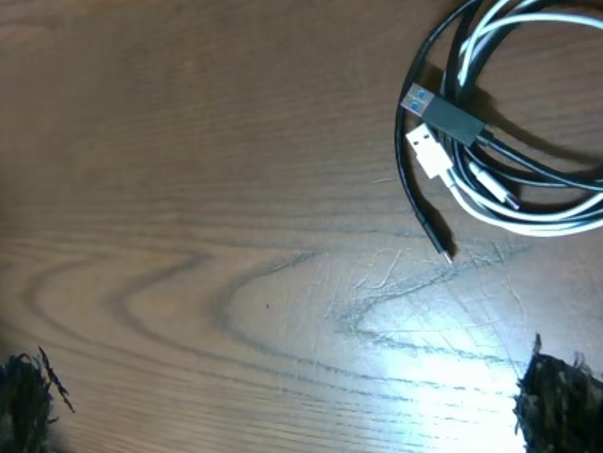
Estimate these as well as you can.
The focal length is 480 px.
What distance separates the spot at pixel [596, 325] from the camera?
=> Estimated at 23.4 cm.
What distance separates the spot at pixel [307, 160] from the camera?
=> Estimated at 28.0 cm.
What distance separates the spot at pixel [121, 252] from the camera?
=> Estimated at 35.5 cm.
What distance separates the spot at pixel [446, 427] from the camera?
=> Estimated at 27.3 cm.
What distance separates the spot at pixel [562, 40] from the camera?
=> Estimated at 22.0 cm.
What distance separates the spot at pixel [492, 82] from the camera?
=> Estimated at 23.4 cm.
